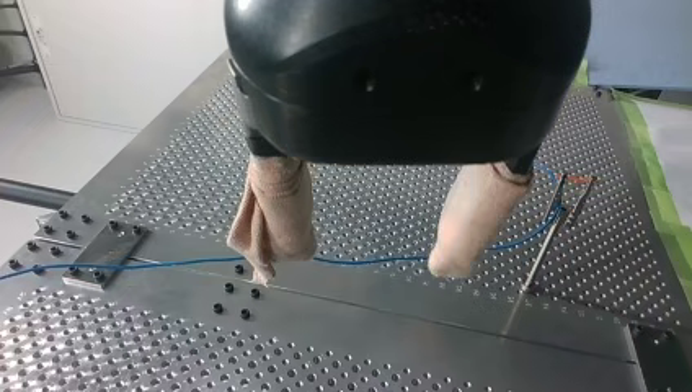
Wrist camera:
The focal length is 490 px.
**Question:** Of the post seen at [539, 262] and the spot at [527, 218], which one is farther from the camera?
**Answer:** spot at [527, 218]

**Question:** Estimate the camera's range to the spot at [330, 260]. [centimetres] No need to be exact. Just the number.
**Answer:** 60

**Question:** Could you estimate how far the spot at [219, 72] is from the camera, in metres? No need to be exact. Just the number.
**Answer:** 0.97

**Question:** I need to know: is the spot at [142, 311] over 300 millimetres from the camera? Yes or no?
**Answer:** yes

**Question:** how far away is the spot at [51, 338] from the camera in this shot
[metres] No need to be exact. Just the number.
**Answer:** 0.50

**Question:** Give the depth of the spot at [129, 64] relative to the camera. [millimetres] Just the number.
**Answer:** 1787

